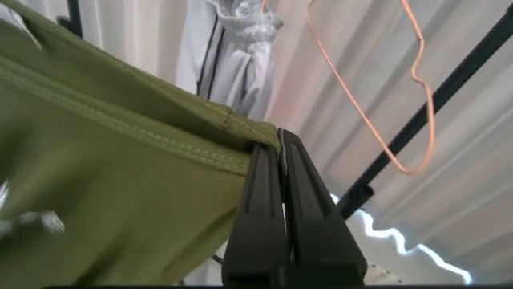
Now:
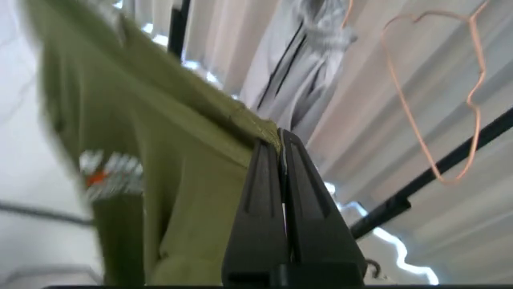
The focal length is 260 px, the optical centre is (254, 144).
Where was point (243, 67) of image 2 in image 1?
[172, 73]
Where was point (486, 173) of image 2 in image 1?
[425, 132]
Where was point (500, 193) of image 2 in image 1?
[439, 148]
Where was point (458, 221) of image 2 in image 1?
[410, 182]
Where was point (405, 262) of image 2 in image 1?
[373, 229]
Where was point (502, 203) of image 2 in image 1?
[442, 156]
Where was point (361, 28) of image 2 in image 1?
[284, 11]
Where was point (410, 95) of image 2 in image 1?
[345, 72]
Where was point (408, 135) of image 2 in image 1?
[349, 112]
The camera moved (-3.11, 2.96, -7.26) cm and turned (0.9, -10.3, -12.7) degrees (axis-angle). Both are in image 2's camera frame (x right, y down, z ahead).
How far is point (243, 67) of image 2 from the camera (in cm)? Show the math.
Same point in image 1: (172, 73)
Lens distortion: small
Corrected for the turn = (172, 73) rotated by (-0.9, 10.3, 12.7) degrees = (237, 69)
Disparity in x = 237 - 243 = -6 px, too small to triangulate
Estimated depth: about 152.9 cm
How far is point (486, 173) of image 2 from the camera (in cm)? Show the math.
Same point in image 1: (425, 132)
Lens distortion: too large to triangulate
Estimated depth: about 95.7 cm
